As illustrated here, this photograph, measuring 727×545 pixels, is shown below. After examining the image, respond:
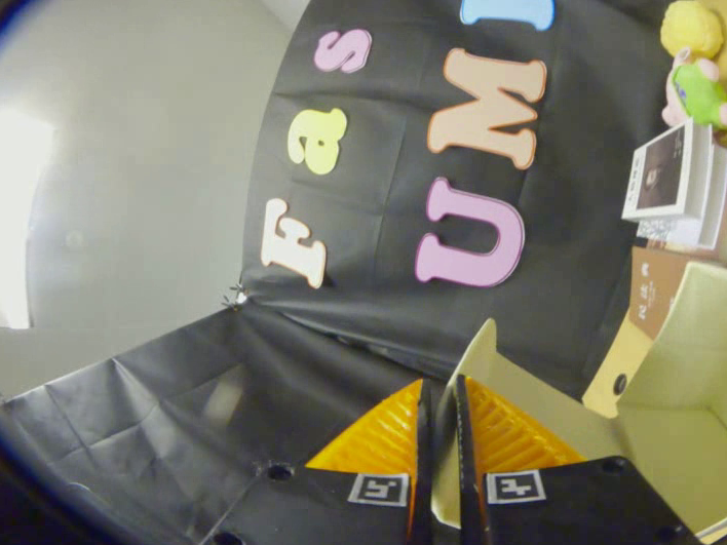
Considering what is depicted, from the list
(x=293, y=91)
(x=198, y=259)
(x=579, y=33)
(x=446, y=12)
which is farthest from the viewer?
(x=198, y=259)

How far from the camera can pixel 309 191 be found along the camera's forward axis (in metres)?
1.193

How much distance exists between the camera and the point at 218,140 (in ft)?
4.166

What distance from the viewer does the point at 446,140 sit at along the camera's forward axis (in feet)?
2.961

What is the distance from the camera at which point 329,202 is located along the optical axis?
116.4 cm

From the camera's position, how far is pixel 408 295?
112.0 centimetres

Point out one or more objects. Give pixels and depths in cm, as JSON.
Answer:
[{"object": "brown packet", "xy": [660, 279], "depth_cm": 42.6}, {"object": "plush toy", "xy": [696, 89], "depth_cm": 25.1}]

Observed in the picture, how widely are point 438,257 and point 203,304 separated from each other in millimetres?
1123

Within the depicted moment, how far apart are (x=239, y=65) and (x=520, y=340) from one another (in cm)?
170.4

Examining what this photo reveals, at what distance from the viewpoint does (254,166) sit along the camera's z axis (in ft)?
4.287

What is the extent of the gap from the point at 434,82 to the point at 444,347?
1001 mm

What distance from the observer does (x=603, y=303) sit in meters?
0.815

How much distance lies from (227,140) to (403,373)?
1.300 meters

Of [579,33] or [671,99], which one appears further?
[579,33]

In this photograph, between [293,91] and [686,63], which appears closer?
[686,63]

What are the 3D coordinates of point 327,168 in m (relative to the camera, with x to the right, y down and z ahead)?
(-0.142, -0.410, 1.134)

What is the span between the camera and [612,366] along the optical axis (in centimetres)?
65.4

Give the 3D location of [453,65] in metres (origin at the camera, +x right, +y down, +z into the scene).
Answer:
(0.231, -0.723, 0.814)
